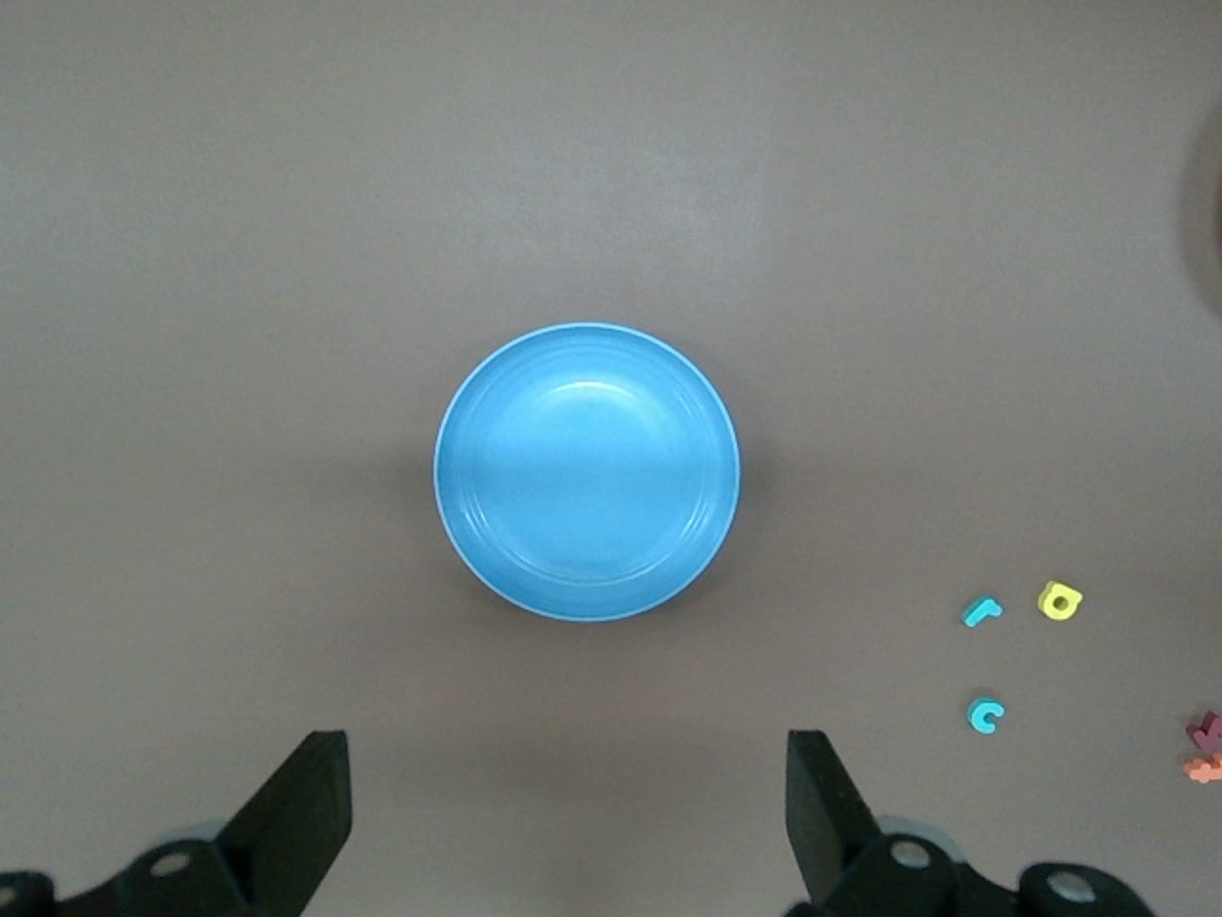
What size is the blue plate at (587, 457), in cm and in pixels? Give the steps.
Real span ≈ 19.6 cm
Opposite edges: (434, 471), (737, 471)
Span in pixels = 737 - 434 = 303 px
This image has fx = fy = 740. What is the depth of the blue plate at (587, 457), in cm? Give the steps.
Distance from the camera = focal length · real span / span in pixels = 740 · 19.6 / 303 = 47.9 cm
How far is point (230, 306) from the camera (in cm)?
47.6
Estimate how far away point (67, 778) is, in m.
0.54
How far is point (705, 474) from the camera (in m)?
0.49
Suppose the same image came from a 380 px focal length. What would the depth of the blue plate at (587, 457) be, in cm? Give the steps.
Distance from the camera = focal length · real span / span in pixels = 380 · 19.6 / 303 = 24.6 cm
